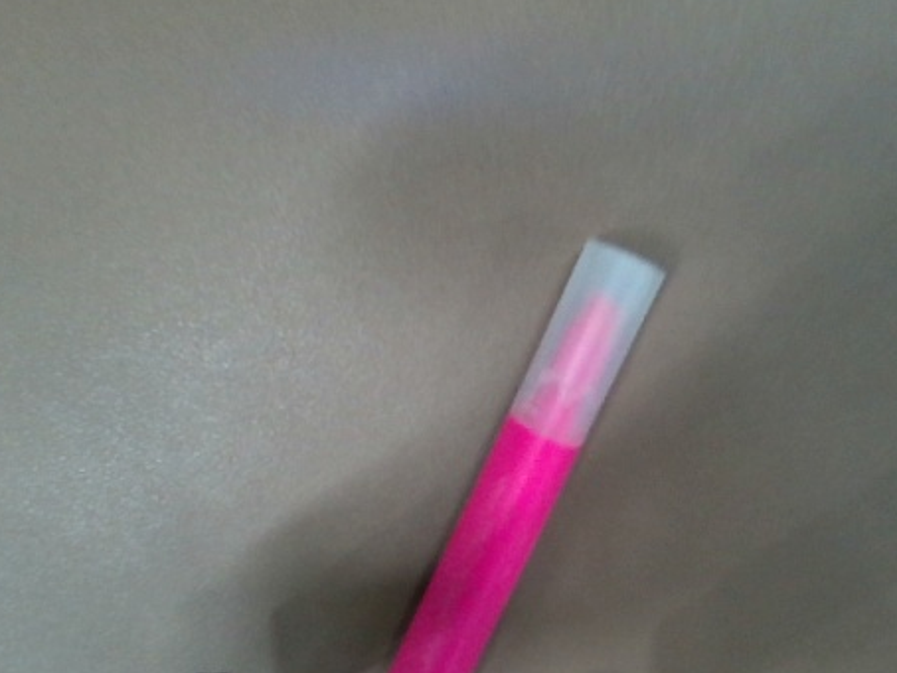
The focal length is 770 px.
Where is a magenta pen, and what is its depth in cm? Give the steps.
Location: (487, 565)
Opposite edges: (453, 530), (526, 565)
Size in pixels = √((526 - 453)² + (565 - 530)²) = 81 px
Physical size ≈ 1.6 cm
Depth = focal length · physical size / size in pixels = 770 · 1.6 / 81 = 15.2 cm
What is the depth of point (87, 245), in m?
0.151
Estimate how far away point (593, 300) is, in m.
0.147
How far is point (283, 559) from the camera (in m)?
0.163
